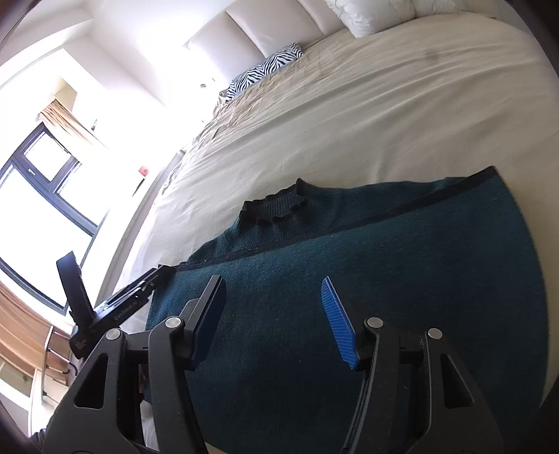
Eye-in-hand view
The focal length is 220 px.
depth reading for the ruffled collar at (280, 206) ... 28.5 cm
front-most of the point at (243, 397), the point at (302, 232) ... The point at (243, 397)
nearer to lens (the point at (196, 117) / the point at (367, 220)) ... The point at (367, 220)
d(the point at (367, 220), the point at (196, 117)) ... 225.6 cm
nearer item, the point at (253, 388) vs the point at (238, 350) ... The point at (253, 388)
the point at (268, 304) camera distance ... 20.3 cm
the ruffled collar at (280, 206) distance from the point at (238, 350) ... 18.5 cm
